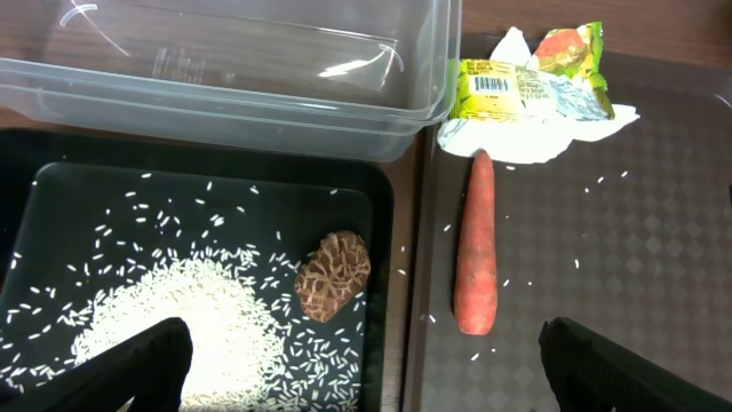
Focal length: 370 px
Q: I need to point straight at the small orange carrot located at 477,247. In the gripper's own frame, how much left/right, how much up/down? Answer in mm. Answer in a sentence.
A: The sideways and vertical offset from the gripper's axis to the small orange carrot located at 477,247 is 76 mm to the right and 68 mm down.
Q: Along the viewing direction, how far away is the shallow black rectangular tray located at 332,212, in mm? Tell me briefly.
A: Somewhere near 280 mm.
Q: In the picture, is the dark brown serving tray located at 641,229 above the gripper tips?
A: Yes.
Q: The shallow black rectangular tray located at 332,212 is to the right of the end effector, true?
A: No.
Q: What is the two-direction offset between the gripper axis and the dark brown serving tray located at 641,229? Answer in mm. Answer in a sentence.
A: Aligning the claw with the dark brown serving tray located at 641,229 in the gripper's frame takes 220 mm to the right and 76 mm down.
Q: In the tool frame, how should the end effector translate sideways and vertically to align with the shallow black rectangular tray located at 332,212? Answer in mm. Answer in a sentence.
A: It's 27 mm to the left and 55 mm down in the gripper's frame.
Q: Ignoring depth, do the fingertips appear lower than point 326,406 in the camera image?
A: No.
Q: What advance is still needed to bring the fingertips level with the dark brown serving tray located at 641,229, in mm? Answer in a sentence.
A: I'd say 189 mm.
